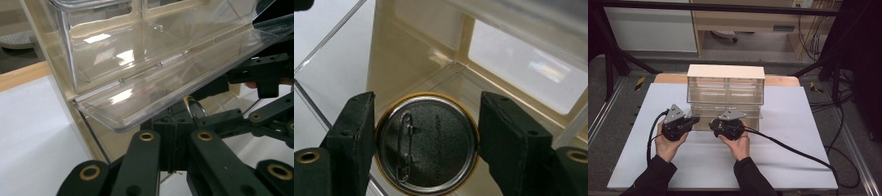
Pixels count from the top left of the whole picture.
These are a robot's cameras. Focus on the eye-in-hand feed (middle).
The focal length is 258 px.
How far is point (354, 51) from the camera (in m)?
0.302
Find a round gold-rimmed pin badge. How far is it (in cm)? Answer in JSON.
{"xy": [427, 144], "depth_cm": 8.8}
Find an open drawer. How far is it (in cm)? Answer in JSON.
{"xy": [334, 72], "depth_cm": 27.7}
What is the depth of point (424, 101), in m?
0.089
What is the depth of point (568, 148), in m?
0.069
